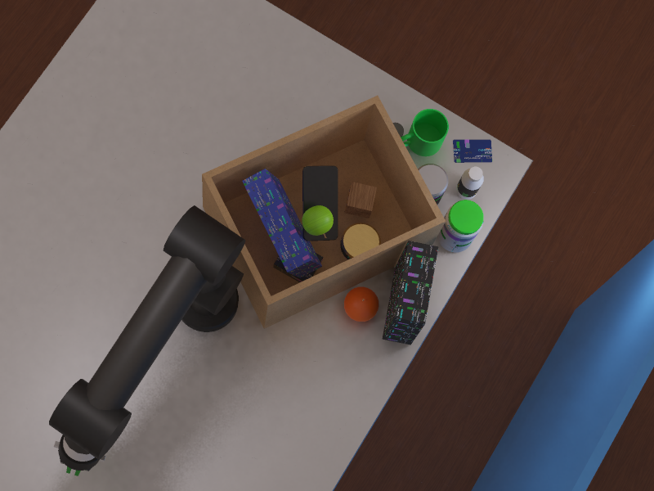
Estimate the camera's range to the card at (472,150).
Approximately 3.06 metres.

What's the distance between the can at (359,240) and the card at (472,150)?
Approximately 0.34 metres.

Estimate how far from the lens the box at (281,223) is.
Approximately 2.79 metres.

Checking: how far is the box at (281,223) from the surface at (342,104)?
Approximately 0.41 metres.

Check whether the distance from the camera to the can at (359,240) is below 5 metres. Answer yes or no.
Yes.

